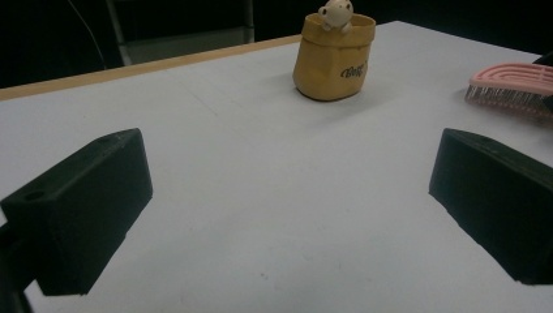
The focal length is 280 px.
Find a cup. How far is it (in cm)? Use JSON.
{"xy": [333, 59], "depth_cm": 28.6}
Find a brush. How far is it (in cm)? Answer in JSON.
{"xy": [511, 88], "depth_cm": 28.9}
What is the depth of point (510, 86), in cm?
28.9
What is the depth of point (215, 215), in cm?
18.4
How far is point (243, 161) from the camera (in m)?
0.229
